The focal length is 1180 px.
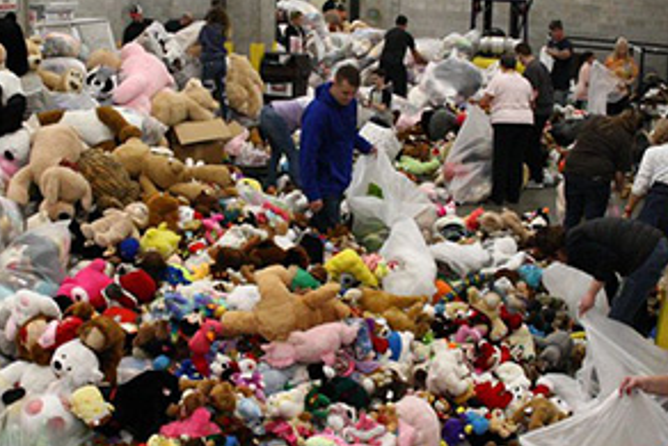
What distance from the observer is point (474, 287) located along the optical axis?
25.3 ft

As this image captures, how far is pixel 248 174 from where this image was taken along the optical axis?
10203 mm

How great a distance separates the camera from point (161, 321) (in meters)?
6.01

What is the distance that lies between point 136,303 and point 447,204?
4.68 meters

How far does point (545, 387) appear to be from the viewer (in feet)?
20.9

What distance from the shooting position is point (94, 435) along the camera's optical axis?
5.35 m

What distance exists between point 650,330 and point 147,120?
3978 millimetres

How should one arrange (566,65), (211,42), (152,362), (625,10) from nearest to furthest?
(152,362) < (211,42) < (566,65) < (625,10)

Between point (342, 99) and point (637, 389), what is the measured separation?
3830mm

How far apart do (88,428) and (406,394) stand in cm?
166

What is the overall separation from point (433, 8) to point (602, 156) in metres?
17.8

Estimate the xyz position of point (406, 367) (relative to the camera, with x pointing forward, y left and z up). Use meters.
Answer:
(6.31, -0.38, -0.76)

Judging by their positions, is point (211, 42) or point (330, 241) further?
point (211, 42)

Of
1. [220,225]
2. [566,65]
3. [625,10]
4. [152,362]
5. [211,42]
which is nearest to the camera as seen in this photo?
[152,362]

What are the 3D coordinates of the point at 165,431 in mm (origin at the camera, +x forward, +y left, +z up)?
(5271, 753, -929)

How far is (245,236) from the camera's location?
783 cm

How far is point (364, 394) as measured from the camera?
588 cm

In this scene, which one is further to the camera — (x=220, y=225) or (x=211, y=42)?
(x=211, y=42)

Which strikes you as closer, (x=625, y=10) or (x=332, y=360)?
(x=332, y=360)

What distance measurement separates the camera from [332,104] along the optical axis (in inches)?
313

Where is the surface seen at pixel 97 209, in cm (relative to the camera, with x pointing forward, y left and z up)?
(765, 155, 9)

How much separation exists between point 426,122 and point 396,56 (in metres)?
1.81

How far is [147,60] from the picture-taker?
10.1 m
